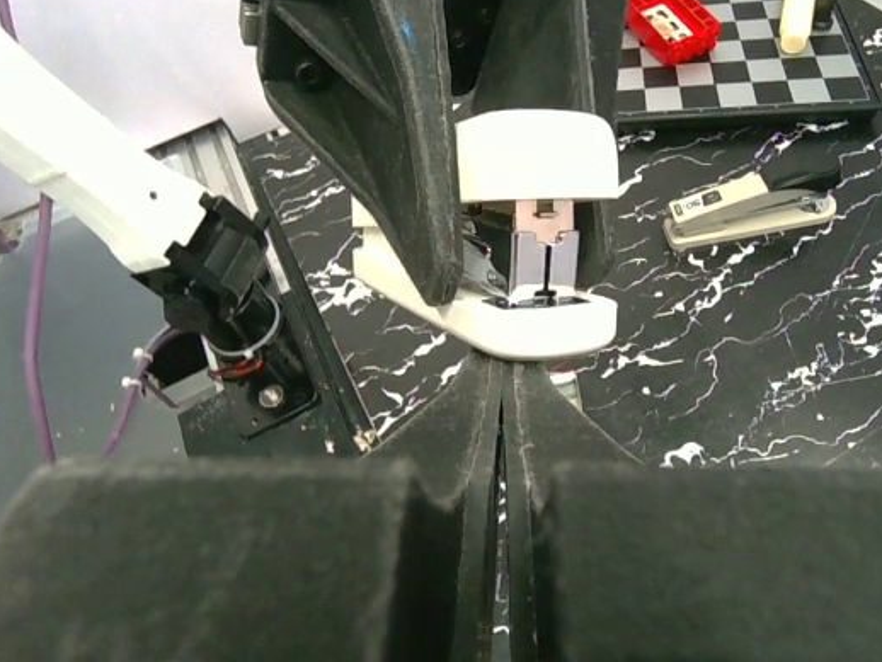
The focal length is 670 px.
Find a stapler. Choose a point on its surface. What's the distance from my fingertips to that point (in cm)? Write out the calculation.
Where the fingertips would meet: at (503, 349), depth ~ 14.9 cm
Stapler: at (775, 201), depth ~ 57.0 cm
Forward = object depth - fingertip depth = 57.0 - 14.9 = 42.1 cm
Right of the fingertips ~ 22.9 cm
Down from the fingertips ~ -7.0 cm
Straight-line distance = sqrt(forward**2 + right**2 + down**2) = sqrt(42.1**2 + 22.9**2 + (-7.0)**2) = 48.4 cm
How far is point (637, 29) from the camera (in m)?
0.743
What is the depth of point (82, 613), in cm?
2.9
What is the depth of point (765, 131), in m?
0.666
